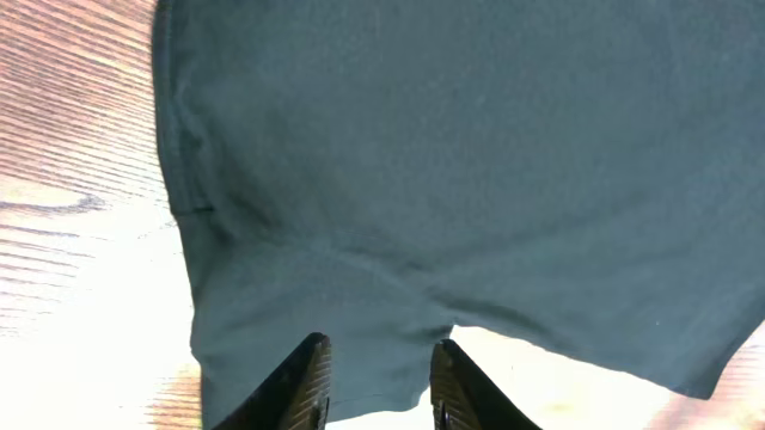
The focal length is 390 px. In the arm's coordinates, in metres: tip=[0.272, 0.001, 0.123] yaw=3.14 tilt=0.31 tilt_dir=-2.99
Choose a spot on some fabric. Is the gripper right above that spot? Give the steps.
Fabric: pixel (479, 142)
Spot straight below the gripper: (307, 183)
Gap right in the picture ≈ 0.105 m
Gap up in the picture ≈ 0.017 m
Picture right, in the arm's axes = (cos(yaw), sin(yaw)) = (cos(3.14), sin(3.14)) = (-1.000, 0.002)
Picture up, in the arm's axes = (-sin(yaw), cos(yaw)) = (-0.002, -1.000)
Move = gap right · picture right + gap up · picture up = 0.105 · (-1.000, 0.002) + 0.017 · (-0.002, -1.000) = (-0.105, -0.017) m
Goal = tip + move = (0.272, 0.001) + (-0.105, -0.017) = (0.167, -0.016) m
Distance to move = √((-0.105)² + (-0.017)²) = 0.106 m
Lined up (within 0.02 m)? 0.106 ≥ 0.02, so no
